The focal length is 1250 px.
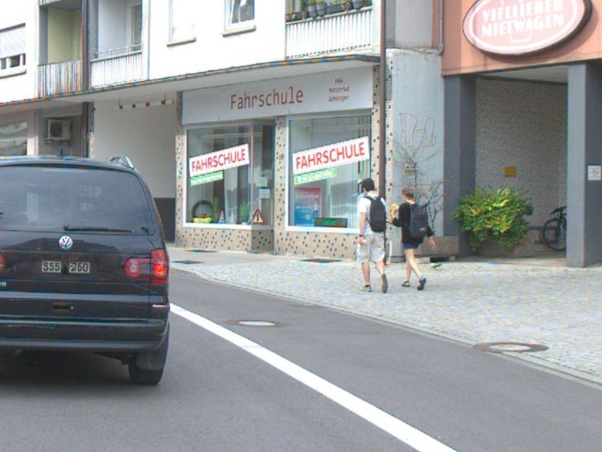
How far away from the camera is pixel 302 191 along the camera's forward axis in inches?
1095

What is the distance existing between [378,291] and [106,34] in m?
18.2

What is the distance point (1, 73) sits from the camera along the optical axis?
3992 cm

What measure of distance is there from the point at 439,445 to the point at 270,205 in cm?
2177

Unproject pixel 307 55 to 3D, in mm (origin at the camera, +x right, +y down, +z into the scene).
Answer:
(137, -3305, 25547)

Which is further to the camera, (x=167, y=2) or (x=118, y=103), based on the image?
(x=118, y=103)

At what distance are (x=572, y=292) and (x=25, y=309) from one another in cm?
1181

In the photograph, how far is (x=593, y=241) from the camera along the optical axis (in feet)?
76.7

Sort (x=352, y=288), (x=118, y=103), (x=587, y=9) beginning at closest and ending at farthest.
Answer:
(x=352, y=288), (x=587, y=9), (x=118, y=103)

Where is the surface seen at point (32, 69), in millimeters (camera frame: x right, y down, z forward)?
(-8325, -4632, 38086)

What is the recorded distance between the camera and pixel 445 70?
2586cm

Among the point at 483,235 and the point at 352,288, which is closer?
the point at 352,288

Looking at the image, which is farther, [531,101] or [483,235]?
[531,101]

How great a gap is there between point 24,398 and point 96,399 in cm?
52

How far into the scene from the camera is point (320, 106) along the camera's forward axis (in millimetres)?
26926

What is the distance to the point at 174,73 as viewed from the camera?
29.2 meters

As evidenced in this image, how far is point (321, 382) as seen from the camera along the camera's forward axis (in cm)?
1040

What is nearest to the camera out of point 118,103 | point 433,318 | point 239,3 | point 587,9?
point 433,318

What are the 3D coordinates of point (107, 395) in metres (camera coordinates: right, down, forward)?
(-1.40, 1.17, 8.97)

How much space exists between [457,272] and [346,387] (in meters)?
12.0

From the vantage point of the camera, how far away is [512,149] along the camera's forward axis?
89.2 feet

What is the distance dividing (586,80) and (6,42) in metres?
22.4

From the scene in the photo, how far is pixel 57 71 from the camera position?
120 feet
